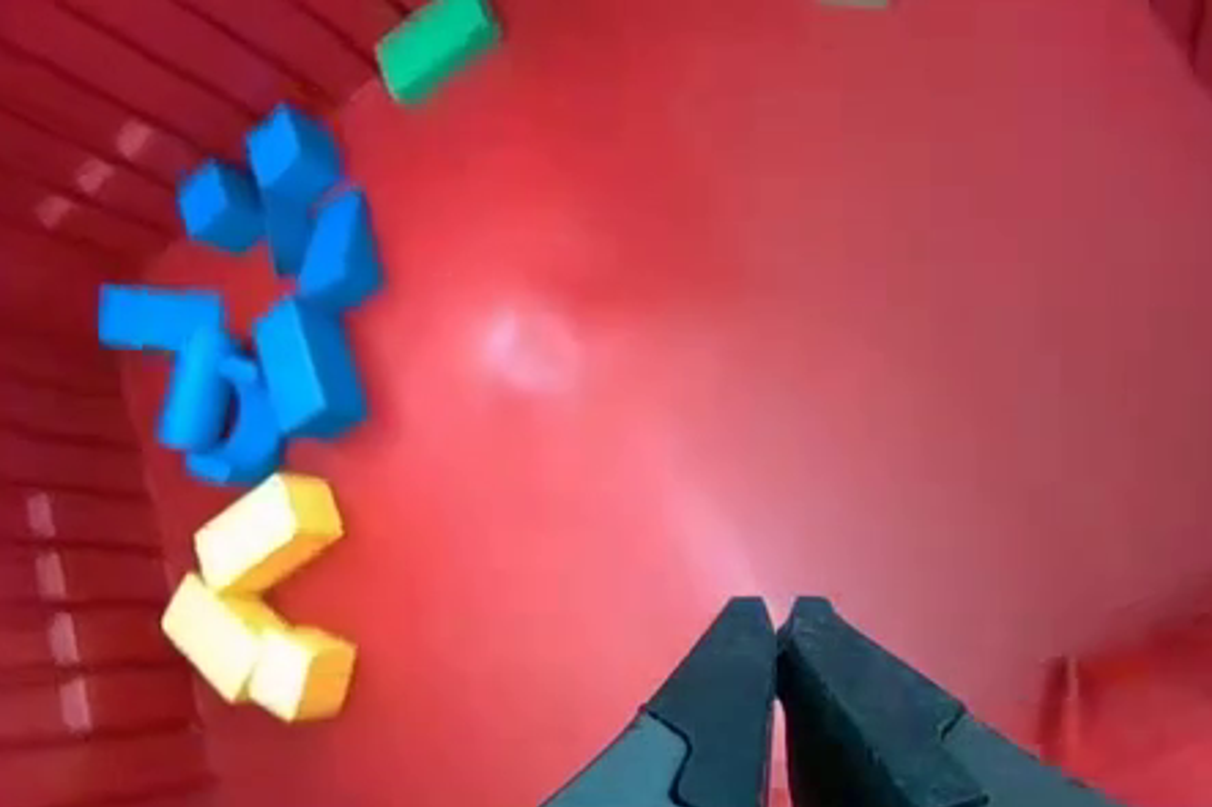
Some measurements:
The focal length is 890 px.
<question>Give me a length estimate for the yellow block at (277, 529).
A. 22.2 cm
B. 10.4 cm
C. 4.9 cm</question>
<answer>C</answer>
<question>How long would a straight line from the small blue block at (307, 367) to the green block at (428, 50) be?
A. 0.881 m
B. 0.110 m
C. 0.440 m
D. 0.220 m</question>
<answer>B</answer>
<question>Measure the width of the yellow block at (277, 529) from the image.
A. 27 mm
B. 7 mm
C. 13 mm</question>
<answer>A</answer>
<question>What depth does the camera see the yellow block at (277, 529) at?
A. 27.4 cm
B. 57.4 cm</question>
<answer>A</answer>
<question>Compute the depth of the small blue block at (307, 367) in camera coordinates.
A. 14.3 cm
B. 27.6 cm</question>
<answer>B</answer>
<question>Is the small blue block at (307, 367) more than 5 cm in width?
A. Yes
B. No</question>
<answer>B</answer>
